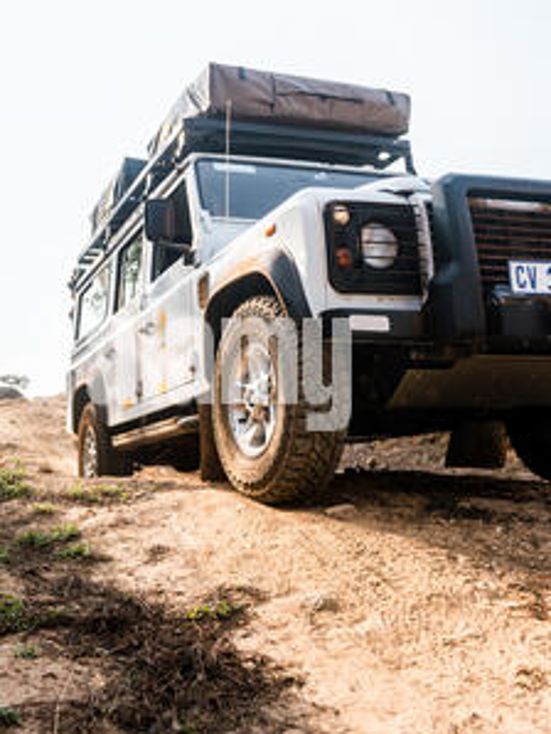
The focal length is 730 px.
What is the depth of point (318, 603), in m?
2.285
